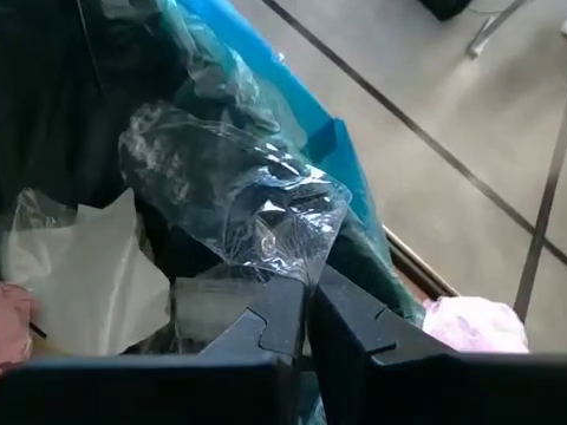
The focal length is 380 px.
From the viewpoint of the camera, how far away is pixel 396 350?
59 millimetres

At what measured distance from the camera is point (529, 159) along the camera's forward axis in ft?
8.02

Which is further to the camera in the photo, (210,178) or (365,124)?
(365,124)

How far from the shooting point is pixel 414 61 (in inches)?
94.32

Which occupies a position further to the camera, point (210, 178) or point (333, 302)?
point (210, 178)

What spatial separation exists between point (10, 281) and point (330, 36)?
2247 millimetres

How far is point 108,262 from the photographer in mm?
226

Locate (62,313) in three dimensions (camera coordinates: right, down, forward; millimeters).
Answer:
(-127, 58, 214)

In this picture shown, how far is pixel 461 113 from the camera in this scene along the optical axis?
2.36 metres

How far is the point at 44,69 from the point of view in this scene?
0.18 m

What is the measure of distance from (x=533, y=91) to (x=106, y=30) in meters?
3.43

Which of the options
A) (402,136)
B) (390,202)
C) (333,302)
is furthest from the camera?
(402,136)

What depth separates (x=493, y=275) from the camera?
6.089 feet

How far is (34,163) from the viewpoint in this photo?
21.7 centimetres

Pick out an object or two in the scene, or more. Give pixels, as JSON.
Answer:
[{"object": "crumpled clear wrapper", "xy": [242, 207]}]

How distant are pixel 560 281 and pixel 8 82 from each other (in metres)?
2.49

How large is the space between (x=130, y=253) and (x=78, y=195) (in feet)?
0.19

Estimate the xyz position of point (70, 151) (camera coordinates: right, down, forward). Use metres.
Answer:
(-0.124, -0.035, 0.217)
